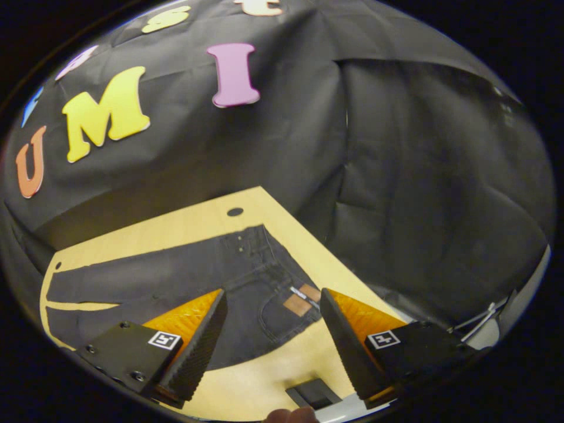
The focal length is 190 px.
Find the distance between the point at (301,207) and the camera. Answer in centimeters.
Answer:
Around 86.6 centimeters.
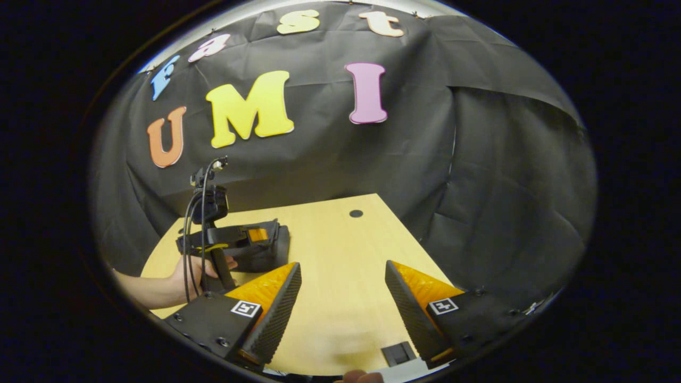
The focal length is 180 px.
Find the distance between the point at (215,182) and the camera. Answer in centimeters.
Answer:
Around 62.0 centimeters.
